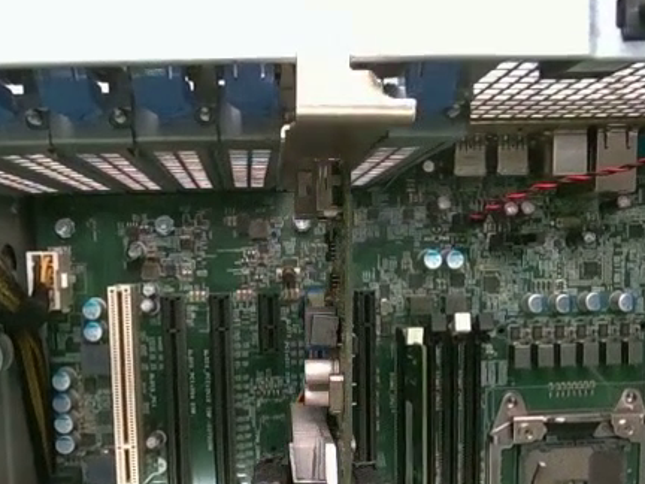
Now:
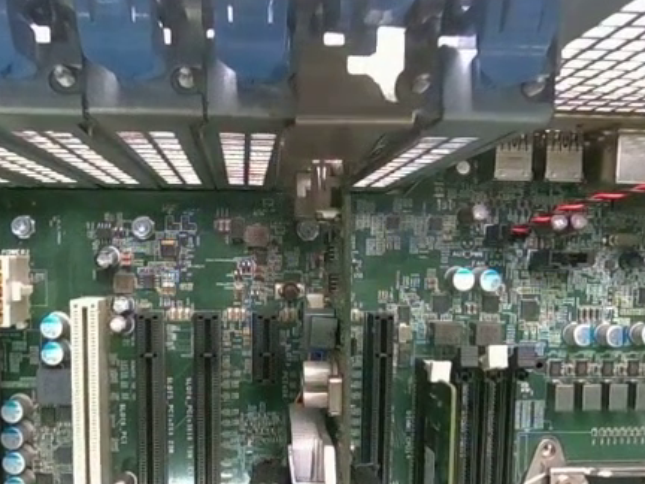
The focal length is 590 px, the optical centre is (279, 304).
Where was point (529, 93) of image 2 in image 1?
[450, 115]
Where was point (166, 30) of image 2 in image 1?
[190, 82]
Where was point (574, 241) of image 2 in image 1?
[527, 224]
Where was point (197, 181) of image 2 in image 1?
[209, 186]
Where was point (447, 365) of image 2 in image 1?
[419, 330]
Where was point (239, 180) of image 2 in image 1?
[243, 183]
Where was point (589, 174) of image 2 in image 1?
[533, 168]
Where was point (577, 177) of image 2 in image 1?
[523, 171]
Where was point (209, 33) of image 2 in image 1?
[221, 82]
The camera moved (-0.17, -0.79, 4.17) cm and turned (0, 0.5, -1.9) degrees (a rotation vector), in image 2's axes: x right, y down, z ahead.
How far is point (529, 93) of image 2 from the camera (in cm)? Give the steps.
Same point in image 1: (450, 115)
Lens distortion: small
Without the rotation = (450, 115) rotated by (0, -0.5, 1.9) degrees = (451, 121)
Parallax in x = 451 - 529 = -78 px
Pixels from centre = 451 - 279 = 172 px
Depth = (focal length × move right - pixels from centre × move ahead) / parallax = (590 × (-0.17) - 172 × 4.17) / (-78) = (-100.3 - 717.24) / (-78) = -817.54 / (-78) = 10.5 cm
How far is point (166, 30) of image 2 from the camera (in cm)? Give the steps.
Same point in image 1: (190, 82)
Lens distortion: small
Without the rotation = (190, 82) rotated by (0, -0.5, 1.9) degrees = (192, 79)
Parallax in y = 79 - 30 = 49 px
Pixels from centre = 79 - 304 = -225 px
Depth = (focal length × move down - pixels from centre × move ahead) / parallax = (590 × (-0.79) - (-225) × 4.17) / 49 = (-466.1 - (-938.25)) / 49 = 472.15 / 49 = 9.6 cm
